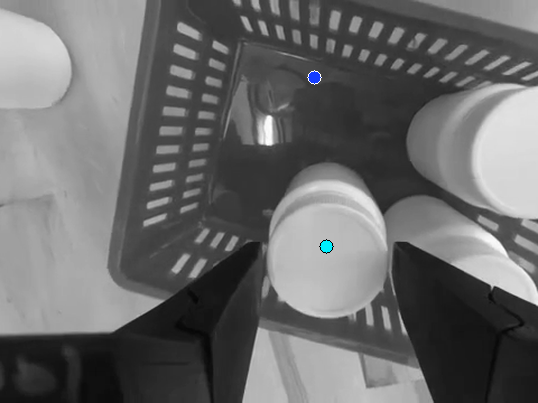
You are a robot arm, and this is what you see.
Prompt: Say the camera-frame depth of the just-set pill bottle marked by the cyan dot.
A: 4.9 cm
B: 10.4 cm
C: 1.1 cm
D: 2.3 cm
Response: B

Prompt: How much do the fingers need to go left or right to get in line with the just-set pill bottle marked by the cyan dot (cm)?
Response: Left: 0.3 cm.

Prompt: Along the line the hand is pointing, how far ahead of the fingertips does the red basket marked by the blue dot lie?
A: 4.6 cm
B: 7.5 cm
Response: B

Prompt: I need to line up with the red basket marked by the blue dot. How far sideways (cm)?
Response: Left: 0.5 cm.

